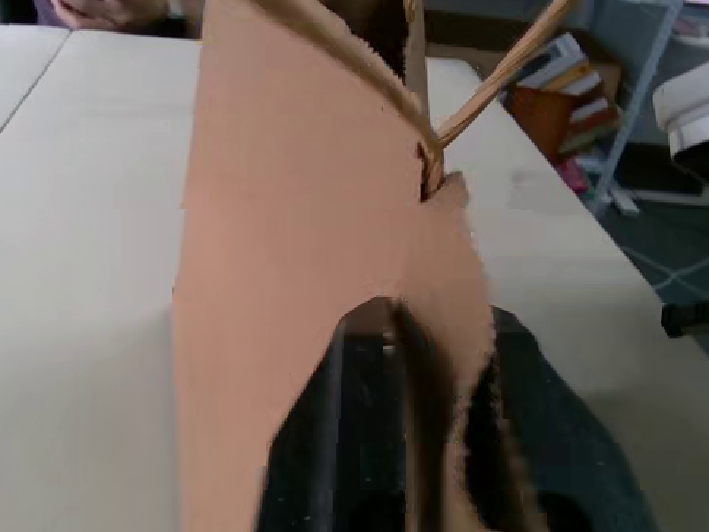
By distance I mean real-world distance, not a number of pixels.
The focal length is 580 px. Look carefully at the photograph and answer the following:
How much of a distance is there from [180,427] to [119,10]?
0.718 meters

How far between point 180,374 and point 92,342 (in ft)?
0.156

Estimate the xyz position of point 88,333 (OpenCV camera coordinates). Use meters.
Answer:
(-0.117, 0.030, 0.251)

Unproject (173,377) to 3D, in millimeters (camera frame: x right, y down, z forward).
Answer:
(-75, 46, 237)

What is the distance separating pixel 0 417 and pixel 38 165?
198 millimetres

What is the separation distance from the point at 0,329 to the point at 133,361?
2.45 inches

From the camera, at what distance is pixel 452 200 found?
0.076 meters

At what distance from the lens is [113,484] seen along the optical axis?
196 mm

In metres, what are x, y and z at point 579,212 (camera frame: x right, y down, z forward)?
(0.160, -0.038, 0.406)

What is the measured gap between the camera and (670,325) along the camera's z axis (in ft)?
0.947

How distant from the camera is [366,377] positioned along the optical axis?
0.222 feet

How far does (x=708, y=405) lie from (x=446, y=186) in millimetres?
250

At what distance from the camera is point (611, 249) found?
371mm

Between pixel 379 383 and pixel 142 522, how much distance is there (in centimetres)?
15.7

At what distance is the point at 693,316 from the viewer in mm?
271

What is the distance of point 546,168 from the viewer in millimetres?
456

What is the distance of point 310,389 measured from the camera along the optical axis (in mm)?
69

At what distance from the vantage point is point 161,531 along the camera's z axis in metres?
0.186
